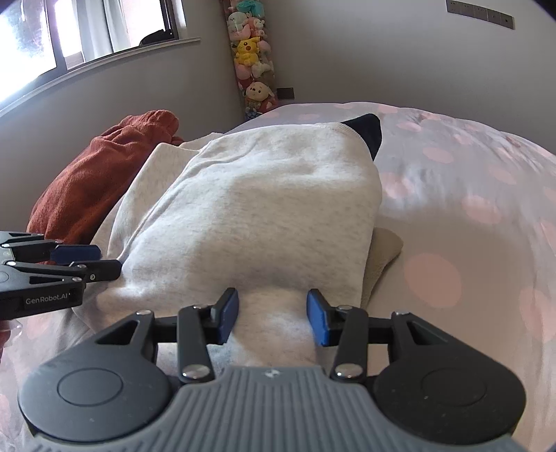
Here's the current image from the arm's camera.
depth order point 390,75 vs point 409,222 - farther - point 390,75
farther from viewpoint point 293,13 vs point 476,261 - point 293,13
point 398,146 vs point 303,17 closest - point 398,146
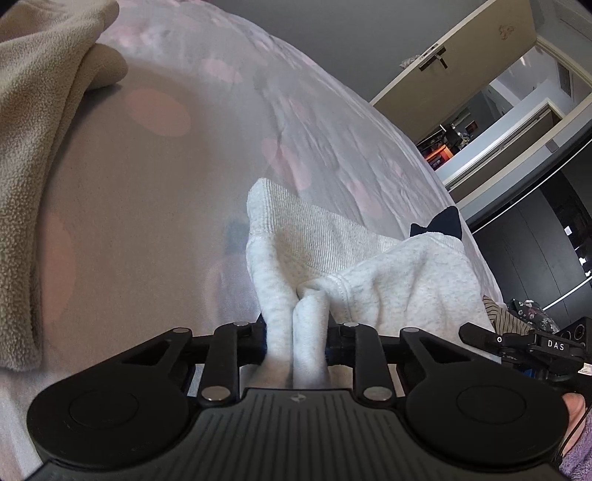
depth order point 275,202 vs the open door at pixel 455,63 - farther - the open door at pixel 455,63
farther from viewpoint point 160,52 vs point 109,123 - point 160,52
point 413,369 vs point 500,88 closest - point 413,369
